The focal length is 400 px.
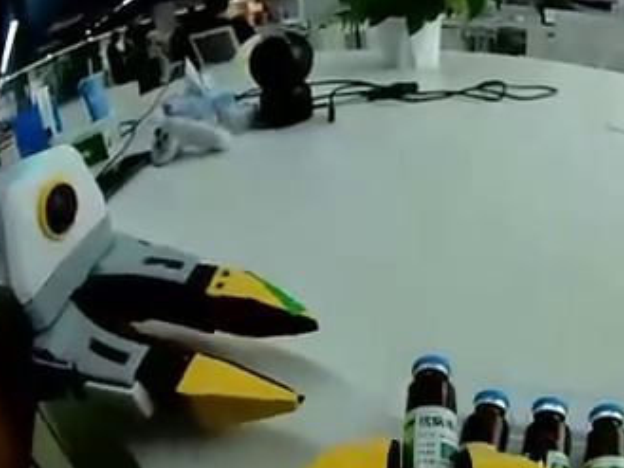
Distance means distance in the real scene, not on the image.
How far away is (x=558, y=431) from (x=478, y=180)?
0.845ft

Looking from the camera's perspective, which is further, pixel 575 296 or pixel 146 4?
pixel 146 4

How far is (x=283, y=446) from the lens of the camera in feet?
0.531

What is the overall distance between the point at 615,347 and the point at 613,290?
0.157ft

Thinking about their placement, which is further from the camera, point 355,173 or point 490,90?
point 490,90

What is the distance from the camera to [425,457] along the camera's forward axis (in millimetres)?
90

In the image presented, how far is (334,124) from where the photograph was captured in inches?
21.33

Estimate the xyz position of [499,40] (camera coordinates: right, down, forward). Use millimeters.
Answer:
(1629, -1877, 3164)

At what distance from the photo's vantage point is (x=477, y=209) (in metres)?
0.290

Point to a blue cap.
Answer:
(429, 364)

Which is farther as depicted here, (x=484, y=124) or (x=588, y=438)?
(x=484, y=124)

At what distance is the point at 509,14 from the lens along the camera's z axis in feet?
10.911

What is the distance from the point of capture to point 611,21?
3.266 ft

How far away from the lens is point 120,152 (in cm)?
68.3

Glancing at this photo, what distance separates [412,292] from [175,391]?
0.145 meters

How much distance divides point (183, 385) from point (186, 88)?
0.658 metres

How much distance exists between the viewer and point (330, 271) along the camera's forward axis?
0.857ft

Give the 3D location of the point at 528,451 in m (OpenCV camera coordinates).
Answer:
(0.069, 0.077, 0.108)
